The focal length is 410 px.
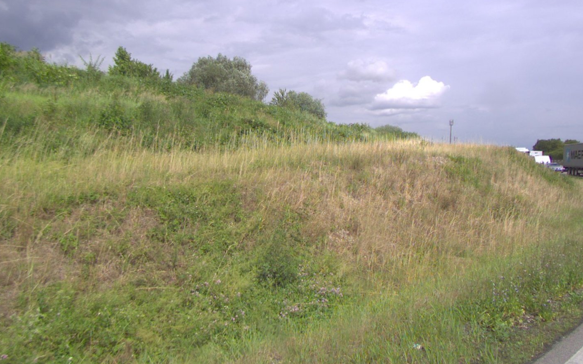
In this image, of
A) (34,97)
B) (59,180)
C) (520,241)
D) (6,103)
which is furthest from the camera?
(34,97)

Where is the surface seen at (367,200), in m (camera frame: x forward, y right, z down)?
(9.48, 1.74, 0.41)

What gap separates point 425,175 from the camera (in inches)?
493

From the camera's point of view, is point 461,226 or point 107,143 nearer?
point 461,226

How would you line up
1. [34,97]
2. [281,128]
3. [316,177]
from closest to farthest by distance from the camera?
[316,177] → [34,97] → [281,128]

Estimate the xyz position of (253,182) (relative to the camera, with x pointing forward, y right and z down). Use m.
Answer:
(7.98, -0.75, 0.00)

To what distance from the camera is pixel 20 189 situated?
217 inches

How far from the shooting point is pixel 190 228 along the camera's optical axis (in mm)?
6115

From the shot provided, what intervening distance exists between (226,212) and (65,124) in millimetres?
7793

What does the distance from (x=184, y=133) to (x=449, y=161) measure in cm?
954

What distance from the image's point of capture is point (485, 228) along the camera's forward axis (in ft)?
35.5

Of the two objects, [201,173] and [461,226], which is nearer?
[201,173]

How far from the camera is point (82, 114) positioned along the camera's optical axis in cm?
1277

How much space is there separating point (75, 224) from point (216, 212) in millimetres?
2123

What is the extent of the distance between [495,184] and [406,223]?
7.34 meters

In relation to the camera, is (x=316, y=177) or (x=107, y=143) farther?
(x=107, y=143)

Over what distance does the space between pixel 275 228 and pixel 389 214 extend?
3.57 m

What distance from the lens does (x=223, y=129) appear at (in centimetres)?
1615

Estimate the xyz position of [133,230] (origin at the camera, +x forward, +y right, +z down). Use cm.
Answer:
(561, -216, 64)

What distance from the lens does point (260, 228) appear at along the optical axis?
673cm

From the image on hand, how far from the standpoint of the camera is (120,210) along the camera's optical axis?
5.91 metres

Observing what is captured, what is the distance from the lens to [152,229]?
5.74 m

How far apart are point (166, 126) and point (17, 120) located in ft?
14.7
